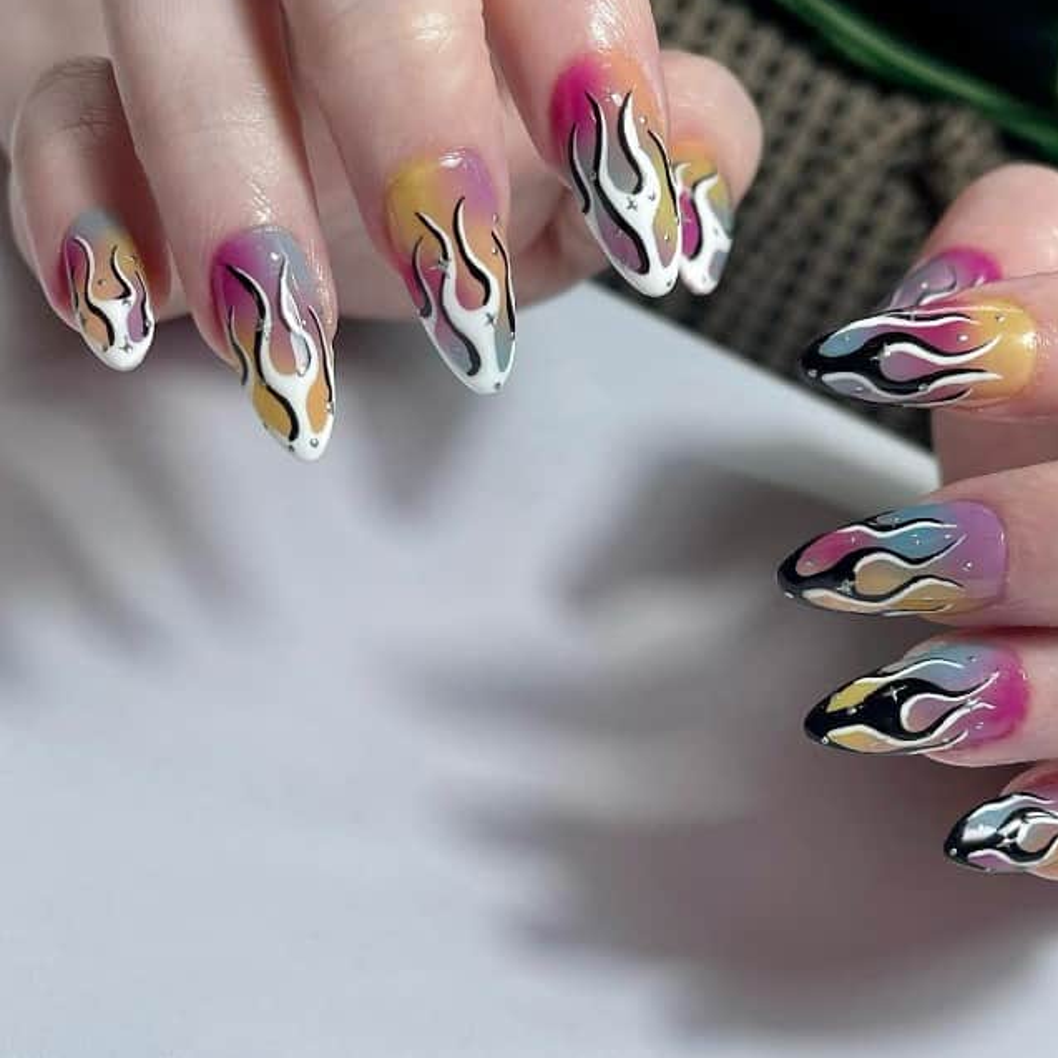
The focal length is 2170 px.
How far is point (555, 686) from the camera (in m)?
0.213
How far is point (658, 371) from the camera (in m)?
0.241
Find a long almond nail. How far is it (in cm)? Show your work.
Pixel: (455, 264)
Edges: (429, 158), (487, 392)
Size in the image = sqrt((487 - 429)^2 + (392 - 158)^2) = 241 px
Actual size: about 1.9 cm
Distance = focal length * actual size / size in the image = 2170 * 1.9 / 241 = 17.1 cm
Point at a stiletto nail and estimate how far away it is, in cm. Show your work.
Pixel: (620, 166)
Edges: (587, 55), (658, 296)
Size in the image = sqrt((658 - 587)^2 + (296 - 55)^2) = 251 px
Actual size: about 2.1 cm
Distance = focal length * actual size / size in the image = 2170 * 2.1 / 251 = 18.2 cm
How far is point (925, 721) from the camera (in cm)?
19.1
